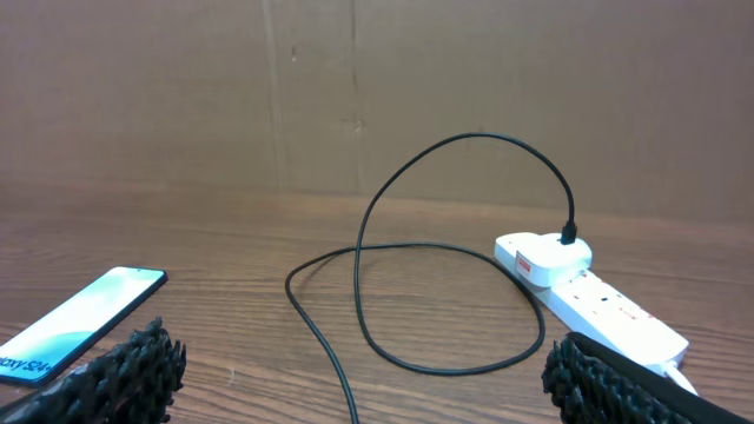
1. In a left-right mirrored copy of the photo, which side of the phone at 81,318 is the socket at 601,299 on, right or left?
left
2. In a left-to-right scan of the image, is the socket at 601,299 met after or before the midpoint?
after
